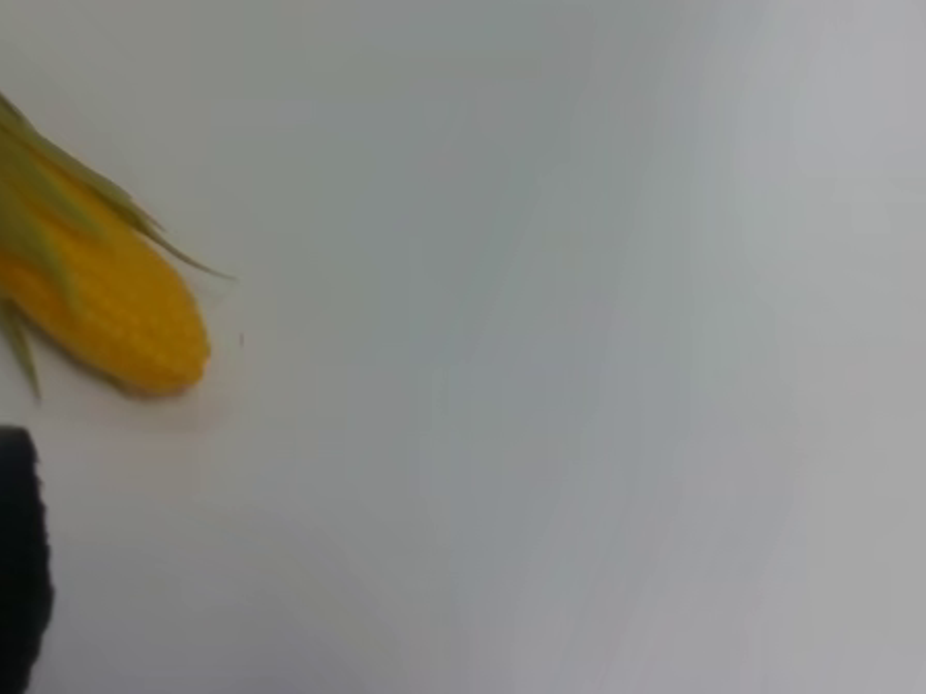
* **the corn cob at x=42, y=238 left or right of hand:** left
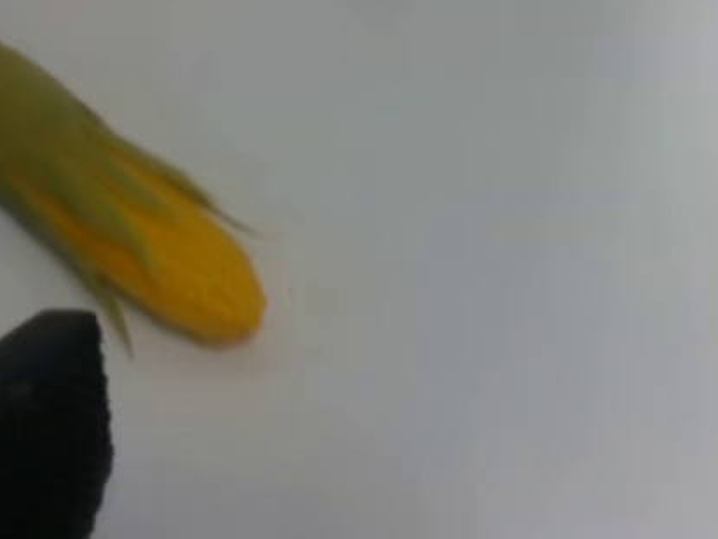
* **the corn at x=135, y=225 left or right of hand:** left
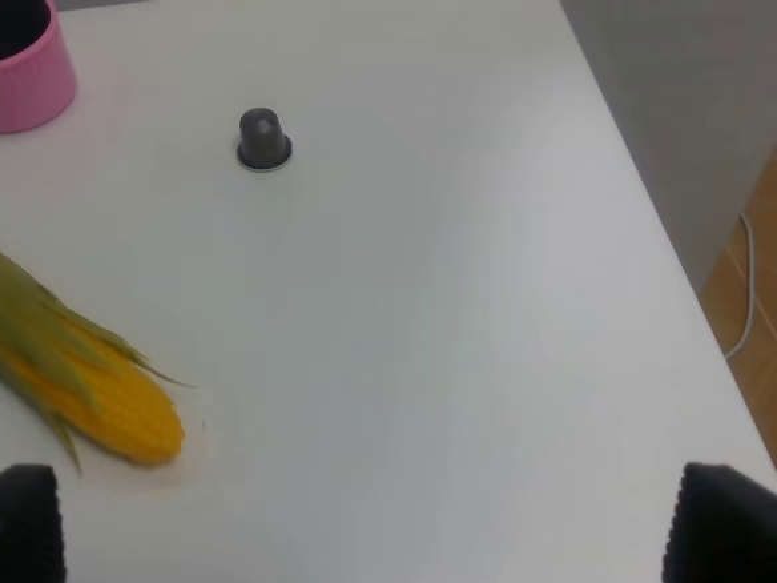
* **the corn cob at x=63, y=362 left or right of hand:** left
